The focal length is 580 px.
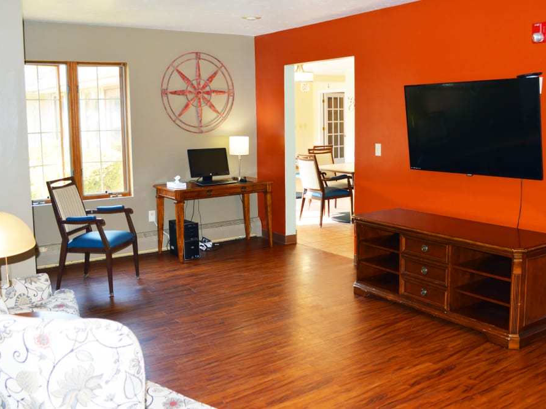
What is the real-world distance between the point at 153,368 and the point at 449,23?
3436mm

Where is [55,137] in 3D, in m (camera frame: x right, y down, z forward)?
(-2.20, -0.68, 5.87)

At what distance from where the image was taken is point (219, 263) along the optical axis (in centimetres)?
592

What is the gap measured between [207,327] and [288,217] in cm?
279

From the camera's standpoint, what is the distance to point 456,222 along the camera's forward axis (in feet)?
14.7

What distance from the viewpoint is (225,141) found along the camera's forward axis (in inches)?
270

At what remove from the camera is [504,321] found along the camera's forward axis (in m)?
3.89

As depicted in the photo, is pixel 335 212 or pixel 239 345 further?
pixel 335 212

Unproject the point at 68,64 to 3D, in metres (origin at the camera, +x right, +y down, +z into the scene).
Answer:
(-2.05, -1.41, 5.83)

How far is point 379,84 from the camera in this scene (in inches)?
212

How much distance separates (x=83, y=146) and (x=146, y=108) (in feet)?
2.55

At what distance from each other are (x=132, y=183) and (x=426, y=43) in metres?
3.32

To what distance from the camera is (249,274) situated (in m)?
5.52

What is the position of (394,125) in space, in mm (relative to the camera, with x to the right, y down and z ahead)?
(1095, -713, 5260)

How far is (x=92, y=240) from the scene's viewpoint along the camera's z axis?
5.04 metres

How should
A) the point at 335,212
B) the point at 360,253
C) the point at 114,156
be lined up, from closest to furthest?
the point at 360,253
the point at 114,156
the point at 335,212

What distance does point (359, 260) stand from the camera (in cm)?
485

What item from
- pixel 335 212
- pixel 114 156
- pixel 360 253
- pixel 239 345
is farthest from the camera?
pixel 335 212

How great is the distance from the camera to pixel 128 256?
6.29 meters

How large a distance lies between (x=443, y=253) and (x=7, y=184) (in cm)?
310

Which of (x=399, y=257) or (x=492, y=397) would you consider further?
(x=399, y=257)

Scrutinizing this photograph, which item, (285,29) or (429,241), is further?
(285,29)

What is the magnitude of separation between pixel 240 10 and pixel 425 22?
5.33ft
